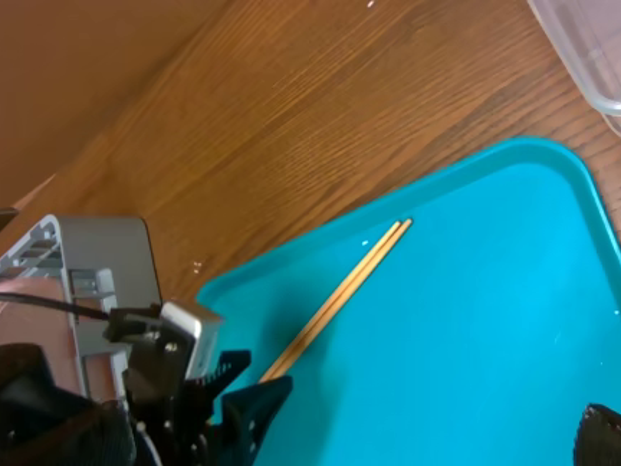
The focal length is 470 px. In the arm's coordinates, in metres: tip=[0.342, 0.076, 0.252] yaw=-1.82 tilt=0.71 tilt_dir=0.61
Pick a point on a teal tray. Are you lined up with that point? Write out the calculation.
Teal tray: pixel (490, 335)
Going straight down, the gripper lands at: (563, 315)
Error right in the image ≈ -0.049 m
Error up in the image ≈ -0.018 m
Image right, in the arm's axes = (cos(yaw), sin(yaw)) = (cos(-1.82), sin(-1.82)) = (-0.247, -0.969)
Image up, in the arm's axes = (-sin(yaw), cos(yaw)) = (0.969, -0.247)
Move = error right · image right + error up · image up = -0.049 · (-0.247, -0.969) + (-0.018) · (0.969, -0.247) = (-0.005, 0.052) m
New position = tip + move = (0.342, 0.076) + (-0.005, 0.052) = (0.337, 0.128) m
Length of the move = √((-0.005)² + 0.052²) = 0.052 m
Lined up (within 0.02 m)? 0.052 ≥ 0.02, so no
